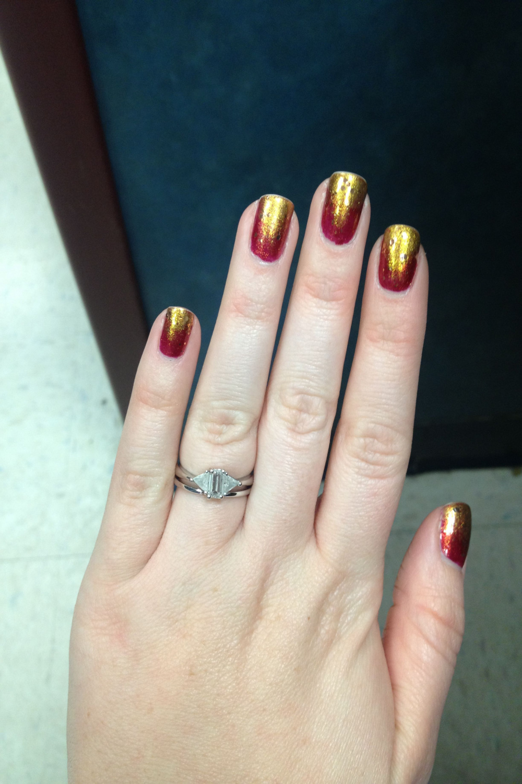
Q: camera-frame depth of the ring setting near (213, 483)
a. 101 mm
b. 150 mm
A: b
